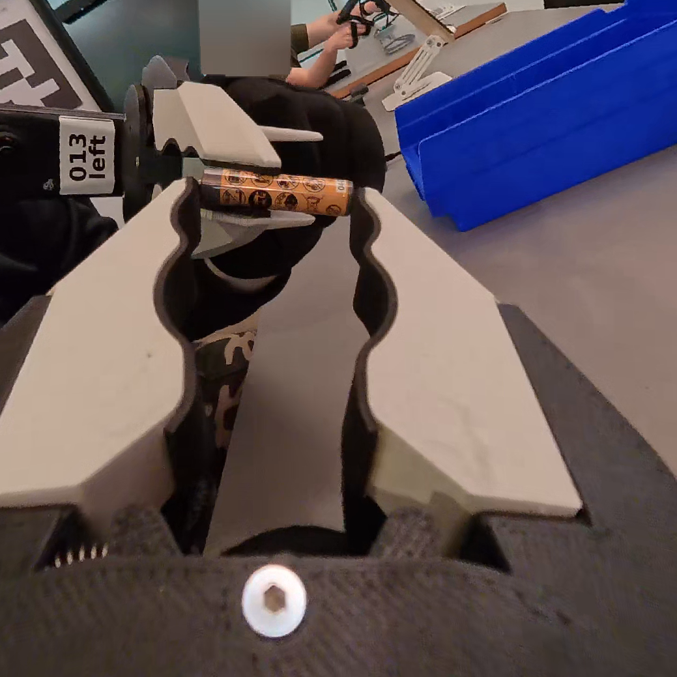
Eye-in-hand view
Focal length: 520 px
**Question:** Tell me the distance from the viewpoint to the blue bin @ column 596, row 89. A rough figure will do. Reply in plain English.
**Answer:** I'd say 43 centimeters.

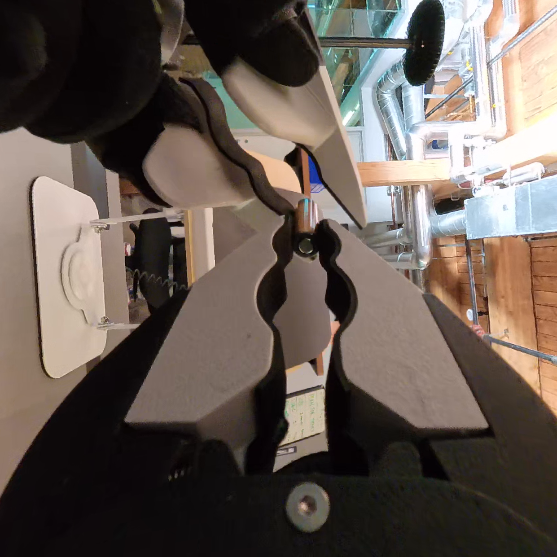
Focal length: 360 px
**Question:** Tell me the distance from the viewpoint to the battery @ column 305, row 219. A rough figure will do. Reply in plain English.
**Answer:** I'd say 14 centimeters.

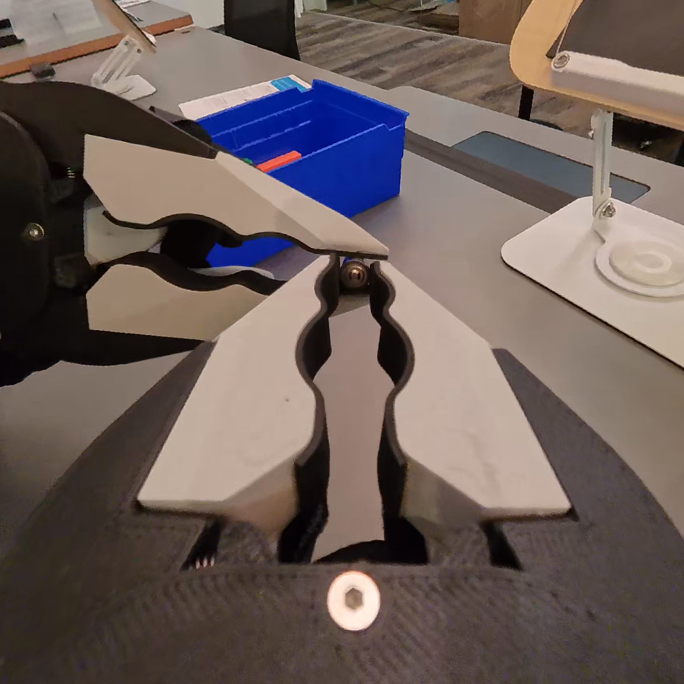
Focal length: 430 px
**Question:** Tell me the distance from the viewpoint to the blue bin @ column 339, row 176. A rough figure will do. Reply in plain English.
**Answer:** I'd say 47 centimeters.

